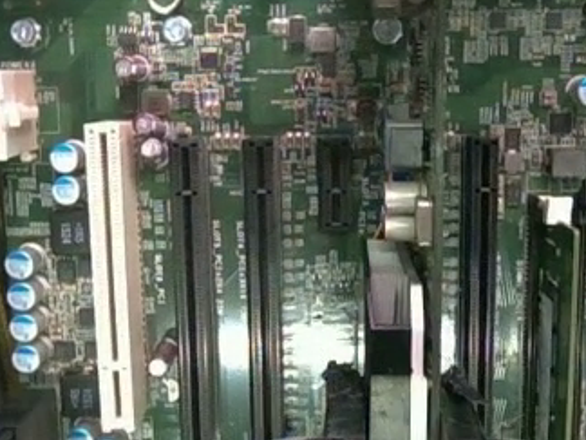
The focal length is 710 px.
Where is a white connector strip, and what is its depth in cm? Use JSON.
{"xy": [114, 205], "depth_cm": 19.2}
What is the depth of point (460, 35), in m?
0.200
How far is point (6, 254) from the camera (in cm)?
20.3
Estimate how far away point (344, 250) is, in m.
0.206
